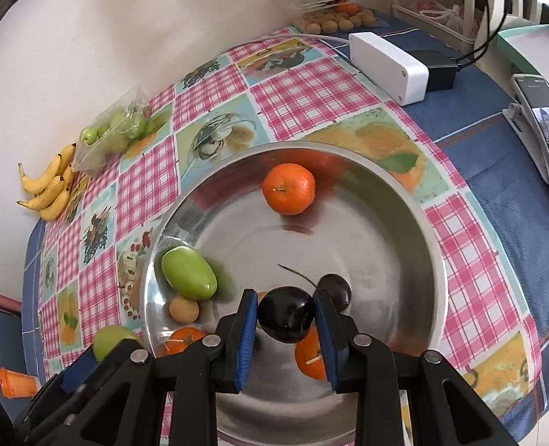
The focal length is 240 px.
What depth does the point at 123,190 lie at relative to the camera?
0.31 m

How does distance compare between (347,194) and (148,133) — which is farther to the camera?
(148,133)

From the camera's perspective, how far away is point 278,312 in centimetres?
10.5

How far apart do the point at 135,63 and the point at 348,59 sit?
0.39 meters

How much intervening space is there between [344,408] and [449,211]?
0.544ft

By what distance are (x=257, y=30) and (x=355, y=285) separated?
479 mm

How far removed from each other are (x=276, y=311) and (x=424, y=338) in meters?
0.09

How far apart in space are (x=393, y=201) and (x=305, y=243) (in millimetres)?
75

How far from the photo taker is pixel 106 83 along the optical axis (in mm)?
338

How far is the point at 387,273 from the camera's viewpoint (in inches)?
5.92

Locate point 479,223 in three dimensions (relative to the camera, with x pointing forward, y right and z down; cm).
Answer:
(13.8, 16.3, -0.2)

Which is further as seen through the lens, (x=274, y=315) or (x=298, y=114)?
(x=298, y=114)

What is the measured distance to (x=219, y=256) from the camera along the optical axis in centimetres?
20.5

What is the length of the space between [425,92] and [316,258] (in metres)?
0.21

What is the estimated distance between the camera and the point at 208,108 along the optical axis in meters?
0.30

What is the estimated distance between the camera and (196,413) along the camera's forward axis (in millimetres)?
44

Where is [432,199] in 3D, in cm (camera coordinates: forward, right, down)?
(16.0, 12.6, -2.1)

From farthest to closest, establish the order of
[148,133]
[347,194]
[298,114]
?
[148,133] > [298,114] > [347,194]

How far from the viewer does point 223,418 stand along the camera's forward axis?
0.13m

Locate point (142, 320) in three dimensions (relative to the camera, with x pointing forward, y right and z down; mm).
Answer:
(170, -115, 82)

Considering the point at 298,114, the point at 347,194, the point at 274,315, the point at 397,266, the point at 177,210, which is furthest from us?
the point at 298,114

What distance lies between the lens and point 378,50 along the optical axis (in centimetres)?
18.5
